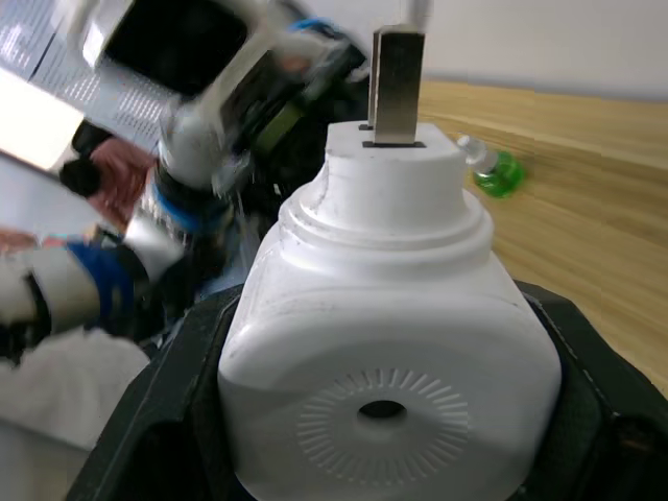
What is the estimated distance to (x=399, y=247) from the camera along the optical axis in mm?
62

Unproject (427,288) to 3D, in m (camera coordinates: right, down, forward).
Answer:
(0.014, 0.006, 0.062)

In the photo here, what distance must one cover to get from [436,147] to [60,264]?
316mm

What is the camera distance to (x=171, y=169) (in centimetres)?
27.9

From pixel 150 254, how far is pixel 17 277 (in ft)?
0.29

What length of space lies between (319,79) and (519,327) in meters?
0.12

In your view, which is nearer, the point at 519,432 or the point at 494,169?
the point at 519,432

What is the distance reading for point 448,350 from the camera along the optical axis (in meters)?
0.06

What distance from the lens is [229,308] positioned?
78 mm

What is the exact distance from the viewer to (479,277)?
0.216ft

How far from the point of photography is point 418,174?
60mm

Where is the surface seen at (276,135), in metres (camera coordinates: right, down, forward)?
(-0.022, -0.044, 0.153)

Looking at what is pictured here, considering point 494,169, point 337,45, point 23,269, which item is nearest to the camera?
point 337,45

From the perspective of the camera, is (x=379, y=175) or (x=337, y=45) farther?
(x=337, y=45)

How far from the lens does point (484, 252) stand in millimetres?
68

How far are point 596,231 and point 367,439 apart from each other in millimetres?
346

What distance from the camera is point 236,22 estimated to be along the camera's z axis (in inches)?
5.62

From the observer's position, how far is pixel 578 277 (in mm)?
332

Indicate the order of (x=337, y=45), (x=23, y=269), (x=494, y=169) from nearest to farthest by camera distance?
(x=337, y=45) < (x=23, y=269) < (x=494, y=169)

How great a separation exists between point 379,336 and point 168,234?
11.49 inches

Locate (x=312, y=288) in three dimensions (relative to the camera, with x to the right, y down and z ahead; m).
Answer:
(-0.003, 0.006, 0.062)

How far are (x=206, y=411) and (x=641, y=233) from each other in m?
0.36
